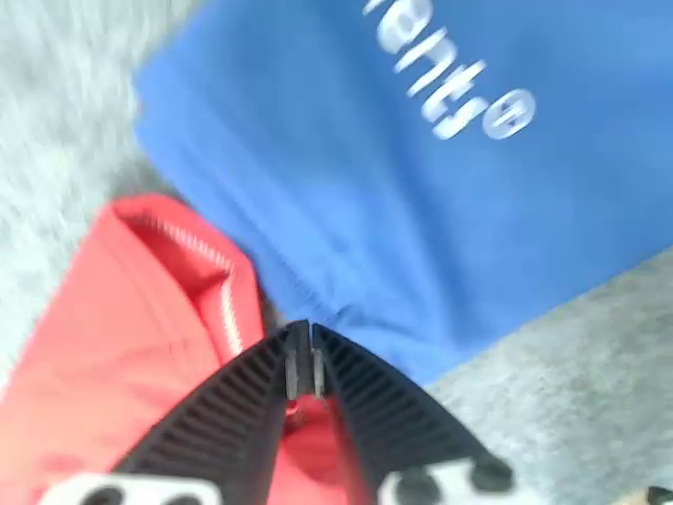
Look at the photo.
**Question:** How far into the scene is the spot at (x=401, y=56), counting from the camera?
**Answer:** Roughly 15.9 cm.

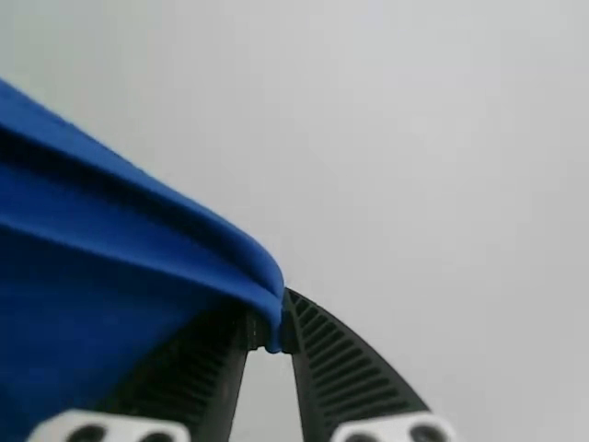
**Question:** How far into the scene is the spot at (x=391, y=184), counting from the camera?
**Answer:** Roughly 31.6 cm.

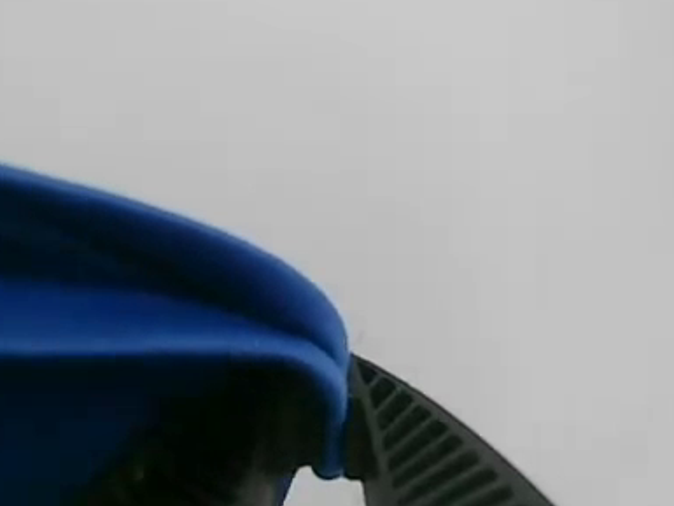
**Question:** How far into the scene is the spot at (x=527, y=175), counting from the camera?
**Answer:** Roughly 34.2 cm.

